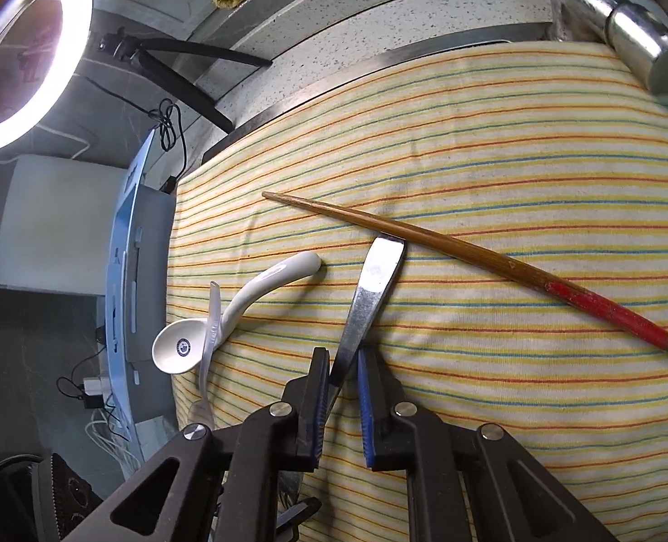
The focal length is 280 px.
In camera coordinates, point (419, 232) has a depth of 10.6 cm.
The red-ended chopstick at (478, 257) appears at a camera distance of 9.1 cm.
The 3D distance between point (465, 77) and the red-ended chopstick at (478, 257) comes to 8.9 cm.
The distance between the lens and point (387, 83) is 12.3 cm.
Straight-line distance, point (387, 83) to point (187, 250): 20.6 cm.
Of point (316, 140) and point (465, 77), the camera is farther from point (316, 140).
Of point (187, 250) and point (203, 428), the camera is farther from point (187, 250).
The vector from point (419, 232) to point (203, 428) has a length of 10.1 cm.
